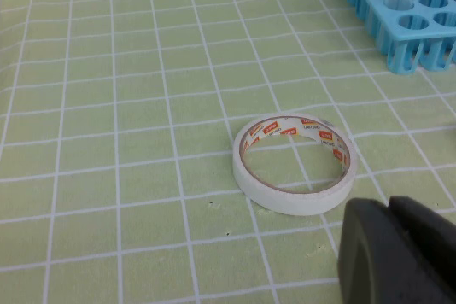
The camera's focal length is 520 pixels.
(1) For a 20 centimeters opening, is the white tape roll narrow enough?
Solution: yes
